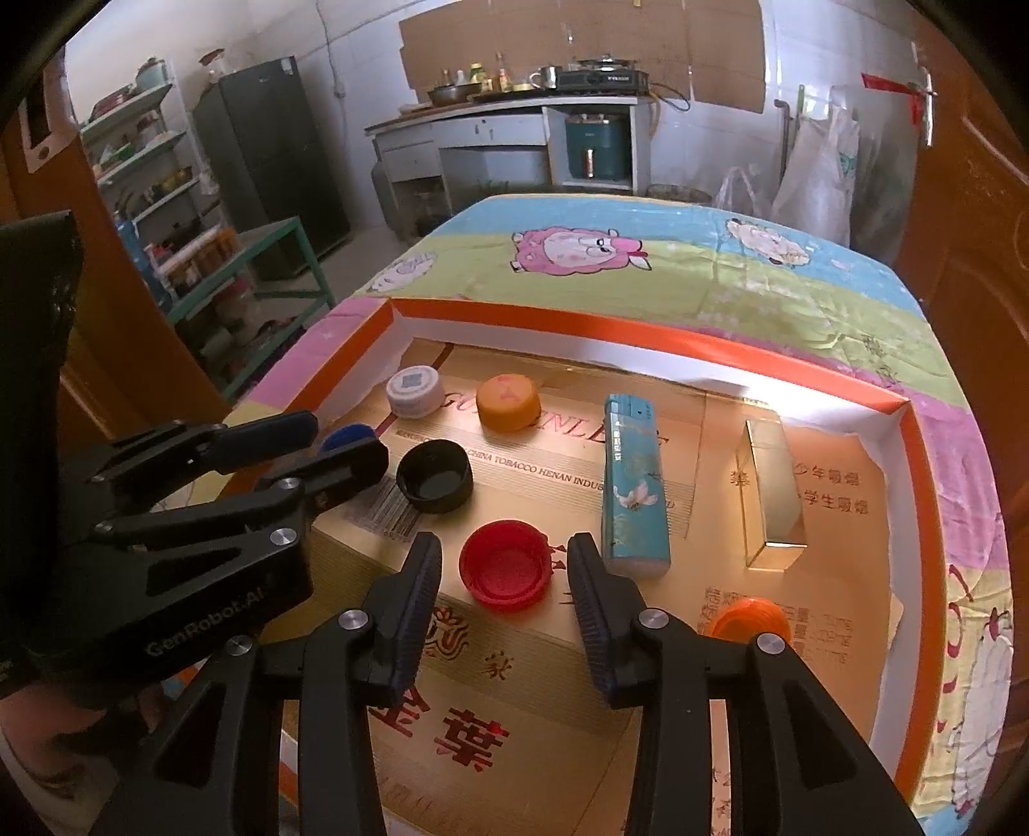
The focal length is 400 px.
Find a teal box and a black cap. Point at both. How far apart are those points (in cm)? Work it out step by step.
Teal box: at (634, 483), depth ≈ 13.8 cm
Black cap: at (435, 478), depth ≈ 16.3 cm
Offset in the image plane ≈ 7.6 cm
Depth offset = 16.3 − 13.8 = 2.5 cm
Straight-line distance = √(offset in the image plane² + depth offset²) = √(7.6² + 2.5²) = 8.0 cm
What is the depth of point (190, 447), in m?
0.124
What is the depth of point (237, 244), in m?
1.050
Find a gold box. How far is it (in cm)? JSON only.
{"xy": [772, 492], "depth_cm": 11.9}
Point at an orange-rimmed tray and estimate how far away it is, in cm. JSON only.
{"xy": [650, 335], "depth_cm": 17.3}
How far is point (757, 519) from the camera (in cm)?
11.9
